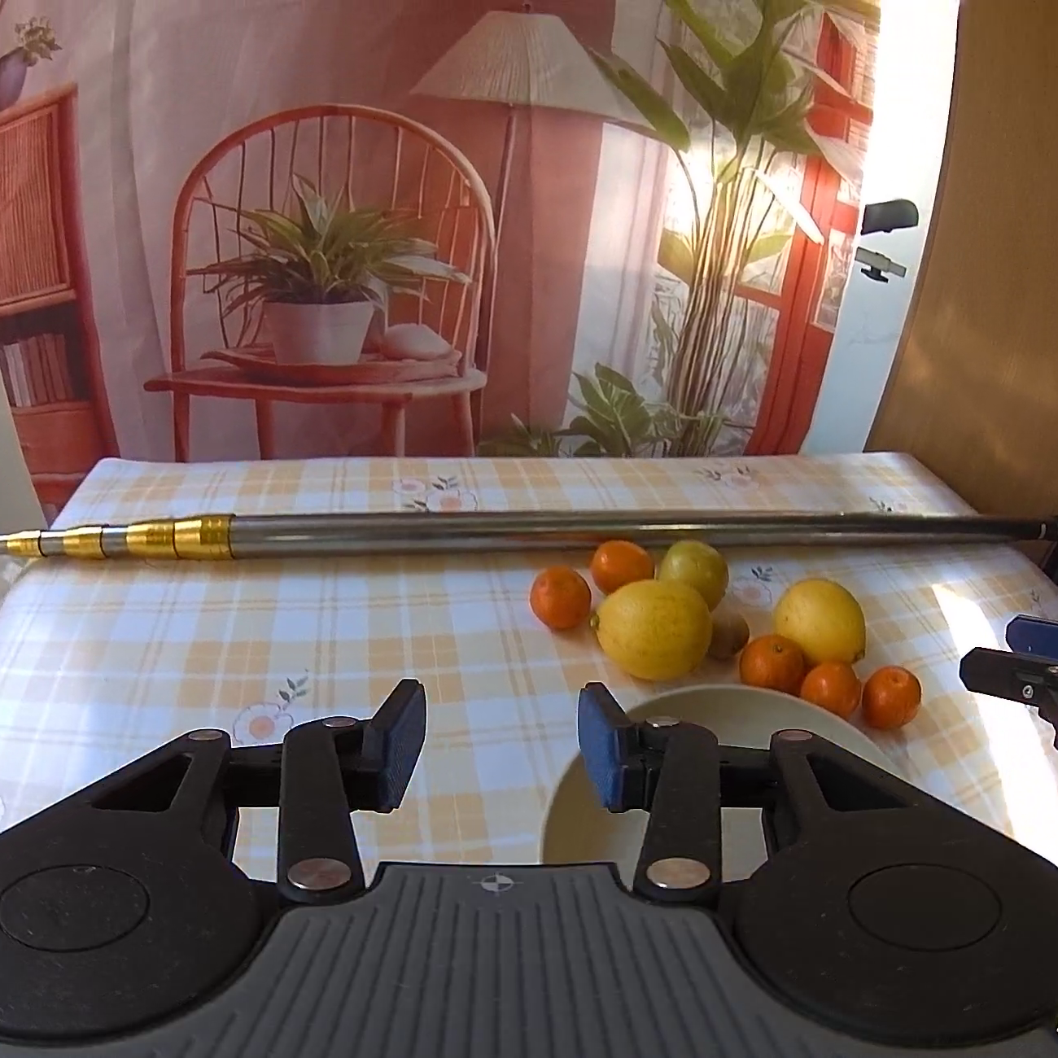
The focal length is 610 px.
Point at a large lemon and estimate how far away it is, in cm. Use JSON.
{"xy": [656, 626], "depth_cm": 30.2}
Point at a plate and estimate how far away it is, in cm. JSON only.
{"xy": [579, 832], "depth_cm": 23.6}
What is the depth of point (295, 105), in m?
0.53
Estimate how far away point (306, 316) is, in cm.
69.8
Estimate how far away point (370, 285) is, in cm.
68.3
